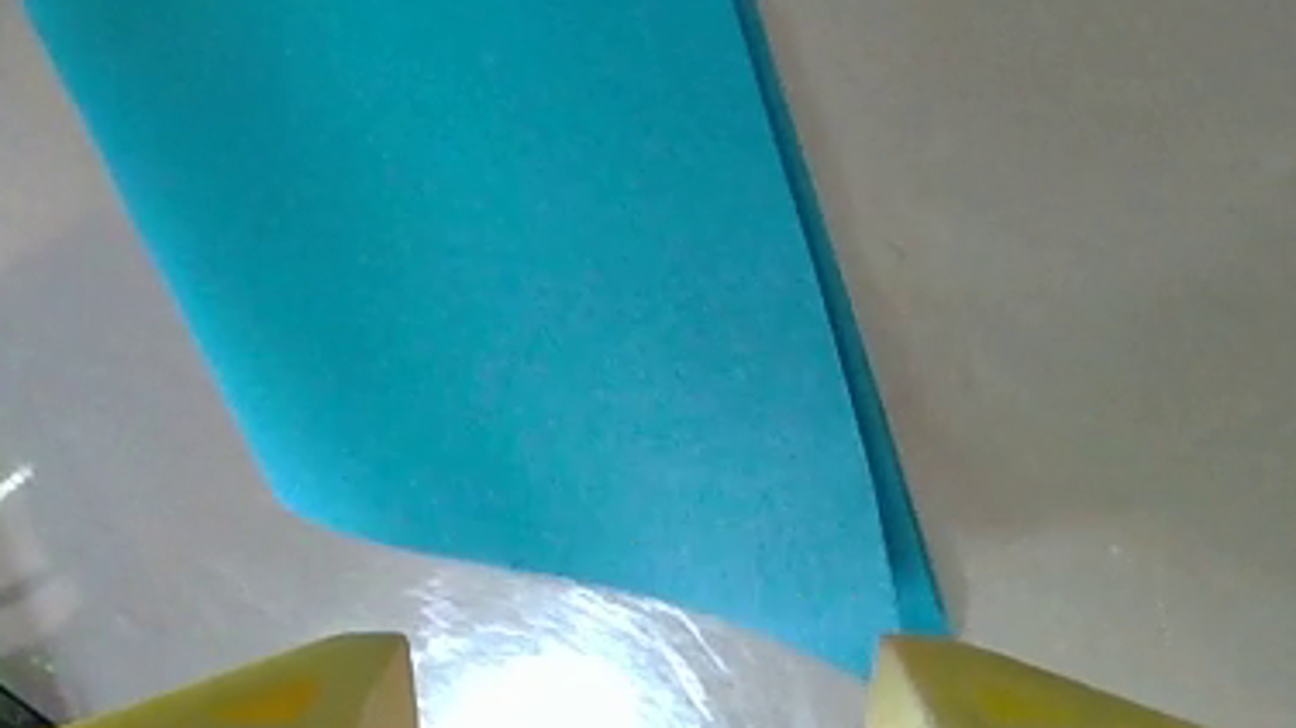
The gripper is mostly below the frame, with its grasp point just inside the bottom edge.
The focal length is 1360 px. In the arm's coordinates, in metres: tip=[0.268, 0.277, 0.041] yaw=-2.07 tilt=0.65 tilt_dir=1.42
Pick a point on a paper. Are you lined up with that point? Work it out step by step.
Paper: pixel (391, 77)
Where the gripper would land, going straight down: (845, 442)
Gap right in the image ~ -0.048 m
Gap up in the image ~ 0.017 m
Image right, in the arm's axes = (cos(yaw), sin(yaw)) = (cos(-2.07), sin(-2.07)) = (-0.479, -0.878)
Image up, in the arm's axes = (-sin(yaw), cos(yaw)) = (0.878, -0.479)
Move = gap right * image right + gap up * image up = -0.048 * (-0.479, -0.878) + 0.017 * (0.878, -0.479) = (0.038, 0.034) m
Target = tip + move = (0.268, 0.277) + (0.038, 0.034) = (0.306, 0.311) m
Length of the move = sqrt(0.038**2 + 0.034**2) = 0.051 m
Lined up (within 0.02 m)? 0.051 >= 0.02, so no
